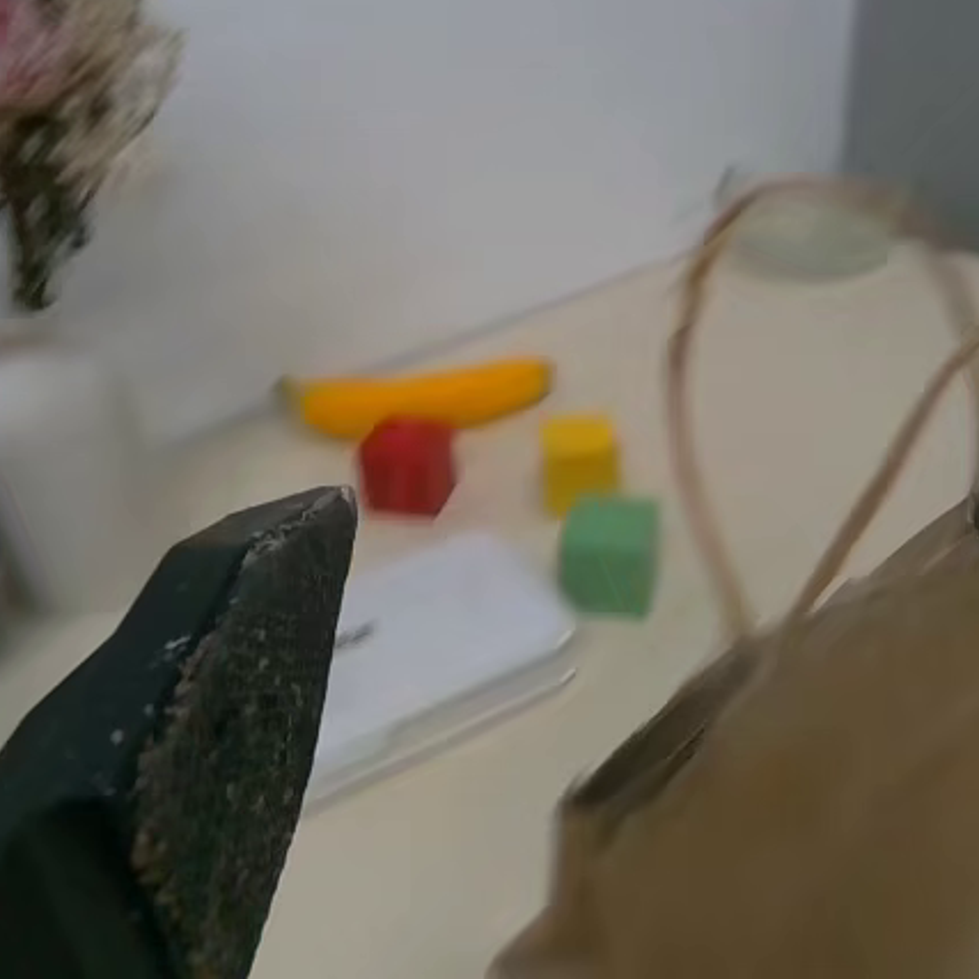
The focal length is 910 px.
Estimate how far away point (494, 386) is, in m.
0.59
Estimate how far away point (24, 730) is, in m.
0.06
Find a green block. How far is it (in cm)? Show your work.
Pixel: (611, 533)
Opposite edges: (602, 612), (614, 496)
Apparent size = sqrt((614 - 602)^2 + (612 - 496)^2) = 117 px
Actual size: about 5.4 cm
Depth = focal length * actual size / apparent size = 910 * 5.4 / 117 = 42.0 cm
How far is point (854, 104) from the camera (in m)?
0.92
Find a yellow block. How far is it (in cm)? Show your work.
Pixel: (581, 445)
Opposite edges: (544, 465), (617, 465)
Apparent size = 617 - 544 = 73 px
Actual size: about 3.9 cm
Depth = focal length * actual size / apparent size = 910 * 3.9 / 73 = 48.6 cm
